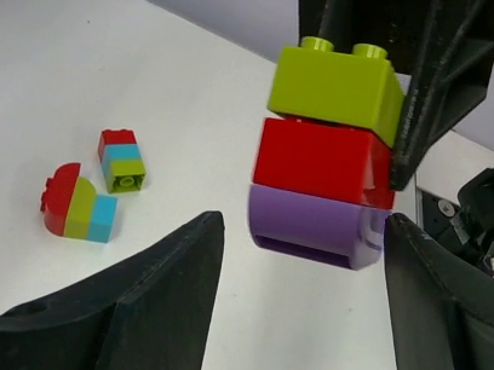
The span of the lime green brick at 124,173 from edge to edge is 4 cm.
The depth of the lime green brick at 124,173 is 46 cm.
